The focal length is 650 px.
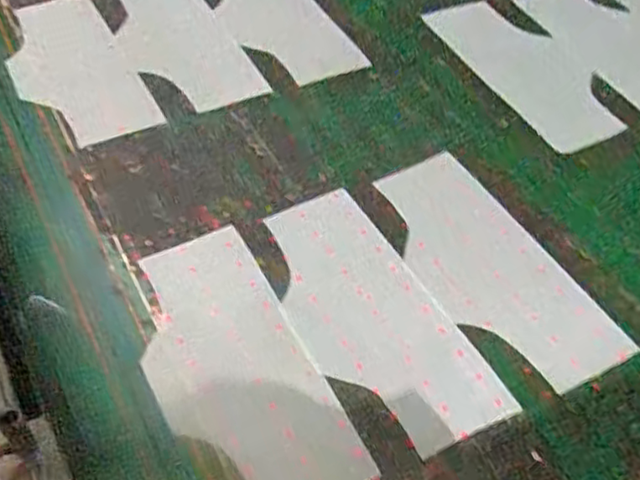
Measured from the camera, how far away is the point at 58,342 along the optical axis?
60.8 centimetres

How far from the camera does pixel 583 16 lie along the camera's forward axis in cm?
107.6

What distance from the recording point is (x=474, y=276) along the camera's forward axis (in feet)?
2.361

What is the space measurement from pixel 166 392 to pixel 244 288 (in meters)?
0.137

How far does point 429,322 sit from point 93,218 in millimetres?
385

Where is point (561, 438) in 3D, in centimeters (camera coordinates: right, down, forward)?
(22.0, 18.3, 60.8)

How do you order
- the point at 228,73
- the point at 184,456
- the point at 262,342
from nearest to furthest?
the point at 184,456, the point at 262,342, the point at 228,73

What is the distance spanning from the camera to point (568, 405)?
0.635 m

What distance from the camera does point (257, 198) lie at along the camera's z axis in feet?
2.647

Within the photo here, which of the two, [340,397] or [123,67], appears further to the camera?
[123,67]

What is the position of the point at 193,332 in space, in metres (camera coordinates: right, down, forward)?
(-0.127, 0.093, 0.631)

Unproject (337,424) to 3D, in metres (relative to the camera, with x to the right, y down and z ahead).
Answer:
(0.016, 0.170, 0.590)

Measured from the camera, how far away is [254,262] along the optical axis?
0.690m

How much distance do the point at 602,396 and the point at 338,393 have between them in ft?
0.829

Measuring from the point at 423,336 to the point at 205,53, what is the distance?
2.648ft

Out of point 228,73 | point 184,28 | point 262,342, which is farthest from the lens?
point 228,73

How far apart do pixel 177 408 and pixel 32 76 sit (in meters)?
0.825

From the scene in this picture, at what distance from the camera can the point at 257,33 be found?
49.33 inches

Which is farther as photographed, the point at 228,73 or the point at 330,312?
the point at 228,73

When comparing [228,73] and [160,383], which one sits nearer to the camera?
[160,383]

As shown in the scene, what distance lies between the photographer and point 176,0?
3.676 ft

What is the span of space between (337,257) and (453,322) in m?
0.139

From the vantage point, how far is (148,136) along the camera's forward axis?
2.671 ft
